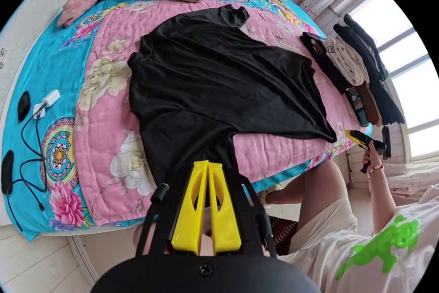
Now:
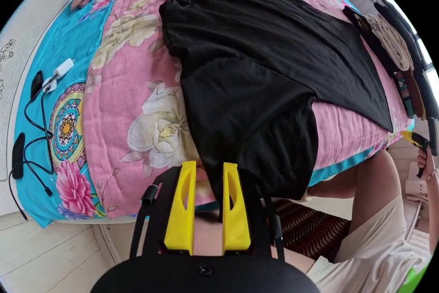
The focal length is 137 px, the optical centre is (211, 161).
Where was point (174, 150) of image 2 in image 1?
[141, 176]
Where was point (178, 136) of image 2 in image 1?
[143, 167]
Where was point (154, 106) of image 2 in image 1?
[128, 147]
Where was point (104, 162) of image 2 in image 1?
[93, 184]
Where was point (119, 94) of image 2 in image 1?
[104, 136]
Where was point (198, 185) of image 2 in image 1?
hidden
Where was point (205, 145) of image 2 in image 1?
[161, 173]
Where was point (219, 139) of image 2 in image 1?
[169, 169]
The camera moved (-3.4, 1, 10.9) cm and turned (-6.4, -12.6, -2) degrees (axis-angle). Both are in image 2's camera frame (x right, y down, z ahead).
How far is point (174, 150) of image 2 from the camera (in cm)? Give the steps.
Match in image 1: (141, 176)
Lens distortion: too large to triangulate
Estimated depth ≈ 17.6 cm
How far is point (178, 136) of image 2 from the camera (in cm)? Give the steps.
Match in image 1: (143, 167)
Lens distortion: too large to triangulate
Estimated depth ≈ 17.5 cm
